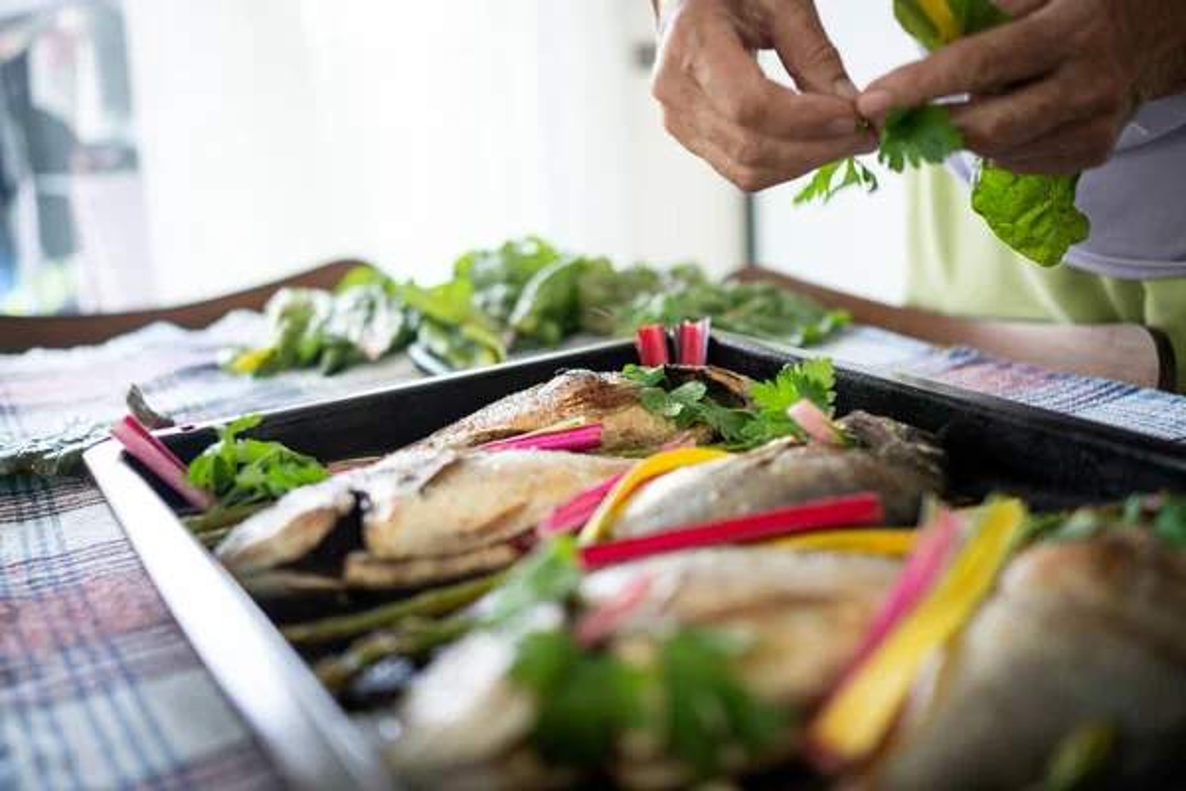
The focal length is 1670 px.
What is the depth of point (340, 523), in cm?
65.8
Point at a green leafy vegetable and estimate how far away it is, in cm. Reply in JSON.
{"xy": [637, 695], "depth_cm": 48.4}
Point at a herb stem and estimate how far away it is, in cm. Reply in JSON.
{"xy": [392, 612], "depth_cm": 60.1}
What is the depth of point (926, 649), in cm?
51.1
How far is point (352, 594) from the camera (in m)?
0.635
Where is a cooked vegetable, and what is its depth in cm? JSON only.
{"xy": [742, 530], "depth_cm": 60.0}
